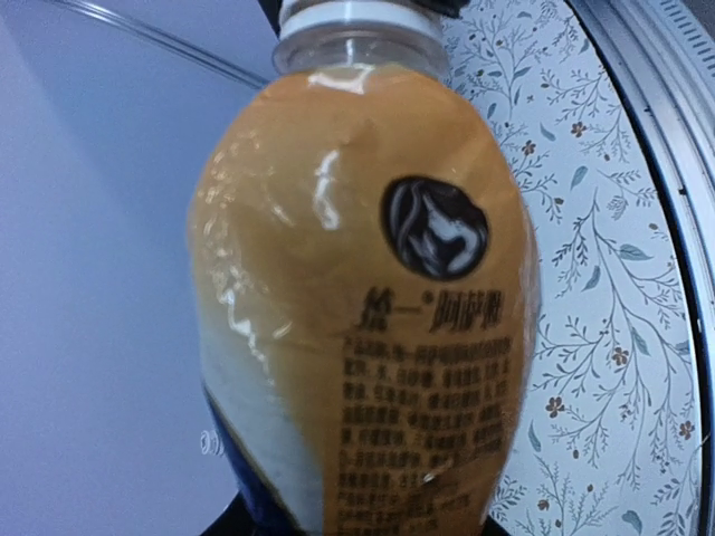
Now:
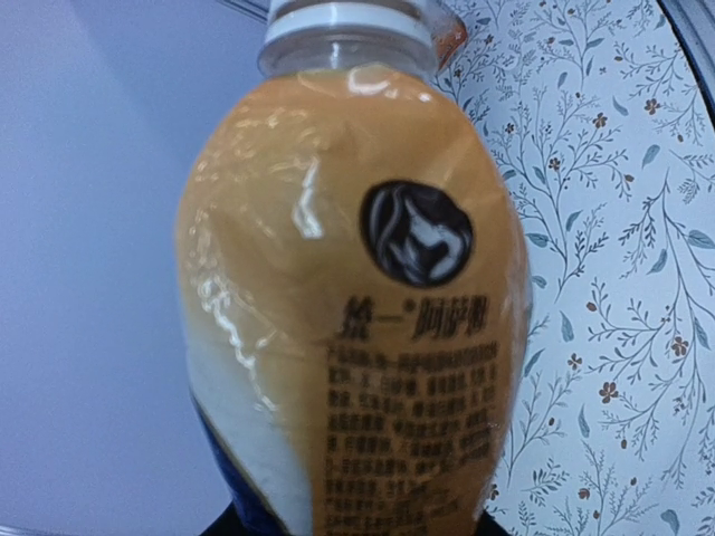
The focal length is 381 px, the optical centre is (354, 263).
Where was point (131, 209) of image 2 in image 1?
[84, 259]
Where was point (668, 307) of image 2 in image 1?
[605, 320]
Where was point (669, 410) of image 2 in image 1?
[617, 417]
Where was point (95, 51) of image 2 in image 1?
[45, 101]
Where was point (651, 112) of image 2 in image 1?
[578, 135]
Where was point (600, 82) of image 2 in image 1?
[528, 110]
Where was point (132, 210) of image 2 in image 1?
[85, 260]
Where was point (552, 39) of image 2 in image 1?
[481, 72]
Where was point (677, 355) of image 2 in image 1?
[618, 365]
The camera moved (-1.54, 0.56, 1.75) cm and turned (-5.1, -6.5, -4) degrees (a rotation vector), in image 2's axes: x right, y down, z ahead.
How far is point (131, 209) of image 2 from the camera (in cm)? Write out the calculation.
Match in image 1: (84, 259)
Lens distortion: too large to triangulate
Depth ≈ 59.1 cm
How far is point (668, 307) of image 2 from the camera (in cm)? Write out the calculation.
Match in image 1: (605, 320)
Lens distortion: too large to triangulate
Depth ≈ 25.0 cm
